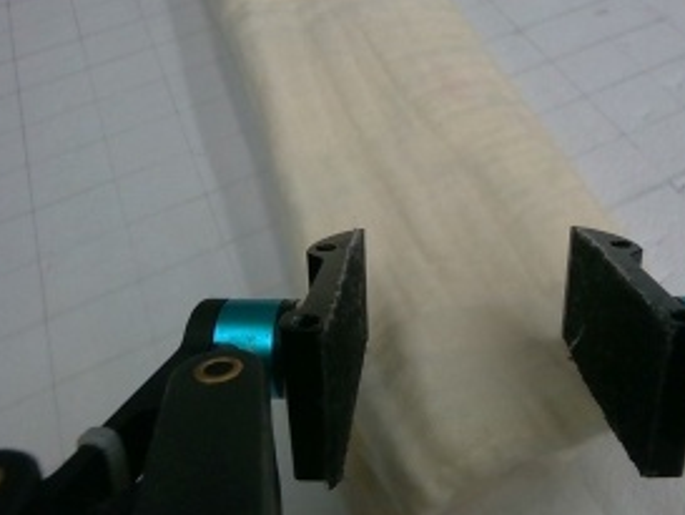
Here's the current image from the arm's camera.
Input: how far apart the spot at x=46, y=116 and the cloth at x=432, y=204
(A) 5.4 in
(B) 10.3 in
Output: A
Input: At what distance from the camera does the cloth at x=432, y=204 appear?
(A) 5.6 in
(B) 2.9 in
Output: A
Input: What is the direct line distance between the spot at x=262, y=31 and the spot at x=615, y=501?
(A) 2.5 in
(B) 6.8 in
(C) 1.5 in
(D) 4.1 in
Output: B
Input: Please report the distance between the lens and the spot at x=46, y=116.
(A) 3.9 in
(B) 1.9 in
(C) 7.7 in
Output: C
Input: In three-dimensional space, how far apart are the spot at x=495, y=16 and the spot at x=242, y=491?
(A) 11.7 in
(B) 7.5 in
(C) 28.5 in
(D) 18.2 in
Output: B
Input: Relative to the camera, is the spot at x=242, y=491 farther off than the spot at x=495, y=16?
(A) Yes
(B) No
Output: B
